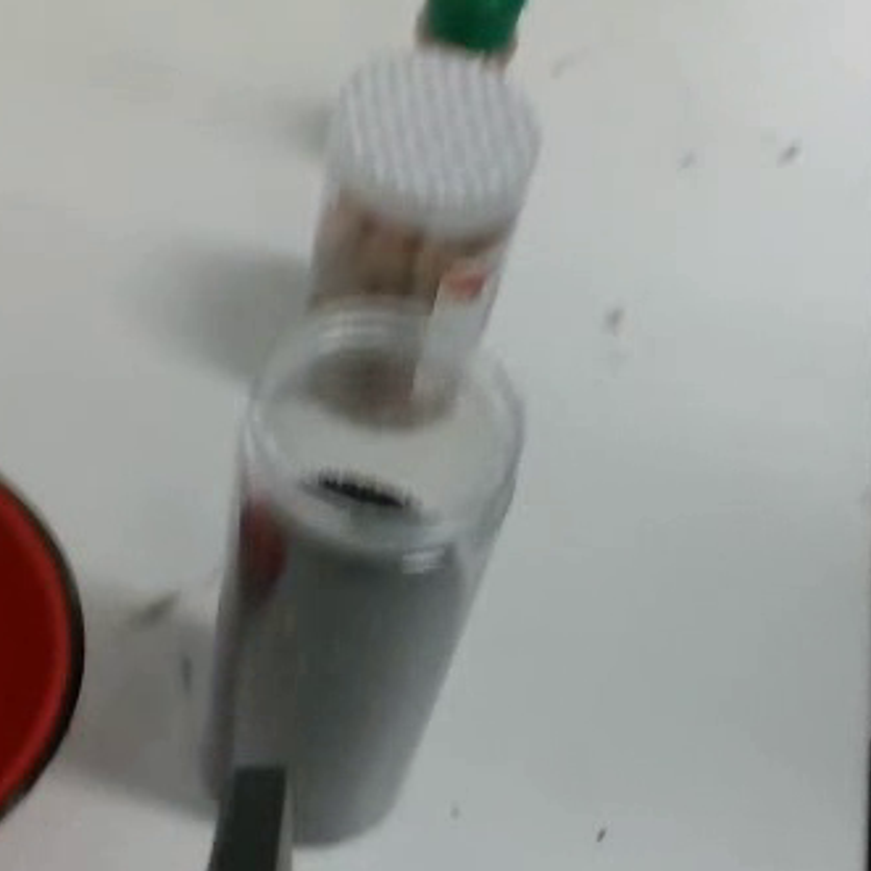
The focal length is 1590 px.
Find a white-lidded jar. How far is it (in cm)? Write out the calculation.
Location: (438, 132)
Edge pixels: (330, 163), (516, 220)
Apparent size = sqrt((516 - 330)^2 + (220 - 163)^2) = 195 px
Physical size: about 5.9 cm
Distance = focal length * physical size / apparent size = 1590 * 5.9 / 195 = 48.1 cm
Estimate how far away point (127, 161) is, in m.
0.617
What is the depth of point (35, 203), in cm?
59.9
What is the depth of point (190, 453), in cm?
55.2
